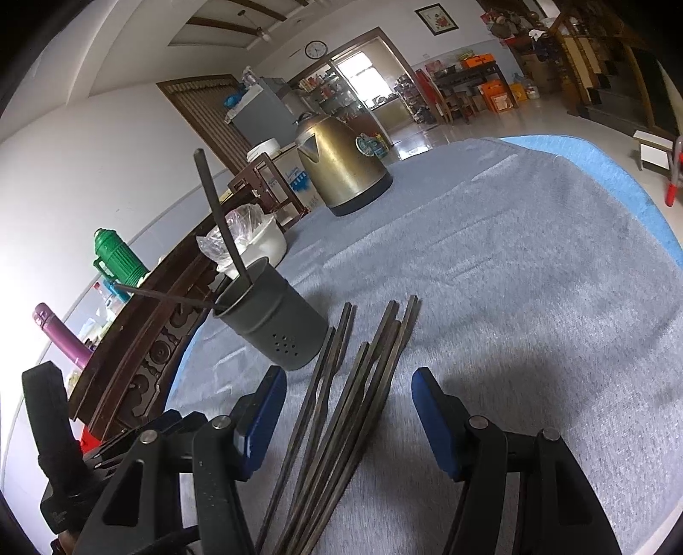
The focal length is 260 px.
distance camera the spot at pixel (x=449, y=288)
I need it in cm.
22.6cm
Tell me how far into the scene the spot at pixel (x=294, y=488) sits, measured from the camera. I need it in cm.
15.2cm
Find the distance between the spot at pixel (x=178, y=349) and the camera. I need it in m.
0.575m
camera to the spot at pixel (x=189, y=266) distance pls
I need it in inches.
25.2in
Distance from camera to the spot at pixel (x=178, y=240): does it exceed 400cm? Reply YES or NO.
NO
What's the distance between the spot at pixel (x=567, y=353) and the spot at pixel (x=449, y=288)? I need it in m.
0.125m
